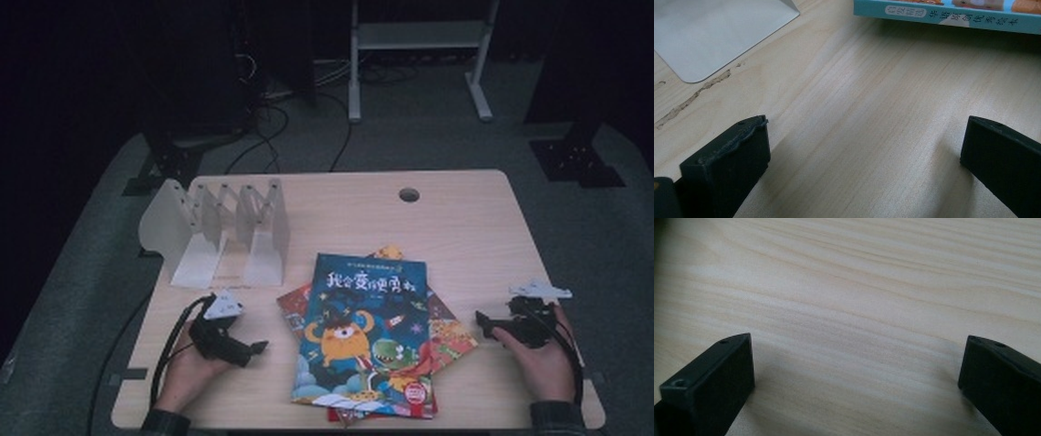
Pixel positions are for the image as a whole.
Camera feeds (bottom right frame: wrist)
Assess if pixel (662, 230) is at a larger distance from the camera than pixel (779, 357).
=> yes
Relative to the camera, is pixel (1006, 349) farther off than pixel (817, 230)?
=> no
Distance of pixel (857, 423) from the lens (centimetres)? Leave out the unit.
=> 9.1
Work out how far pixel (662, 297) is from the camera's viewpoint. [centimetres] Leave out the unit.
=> 11.4
